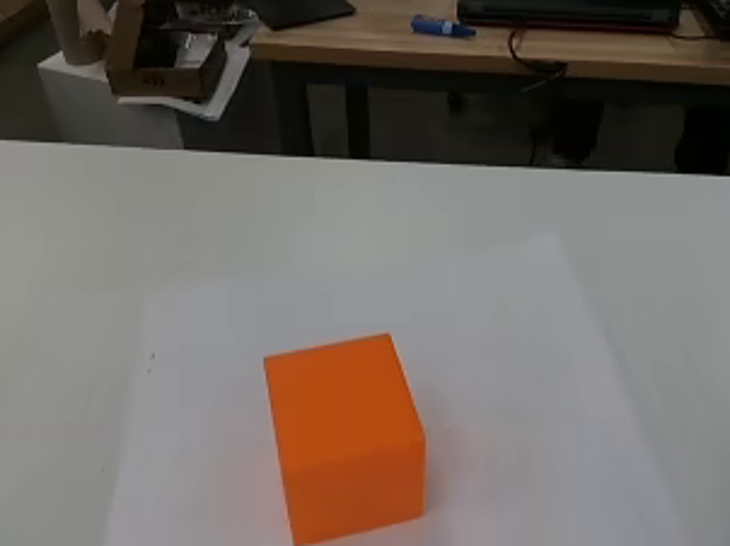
How far into the scene is the sheet at (x=530, y=395), counting from the camera? I need it in feet. Answer: Roughly 1.8 feet.
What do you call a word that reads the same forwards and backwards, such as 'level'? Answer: A word that reads the same in both directions is called a palindrome.
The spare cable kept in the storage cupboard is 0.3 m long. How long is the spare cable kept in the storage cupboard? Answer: The spare cable is 0.3 m long.
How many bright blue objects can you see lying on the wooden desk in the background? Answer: Just one.
Does the cube at (x=346, y=436) sit beyond the 3 feet mark from the camera? Answer: No.
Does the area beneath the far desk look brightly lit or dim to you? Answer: The area beneath the far desk looks dim and shadowy.
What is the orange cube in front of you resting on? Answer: The orange cube is resting on a white sheet that lies on a pale tabletop.
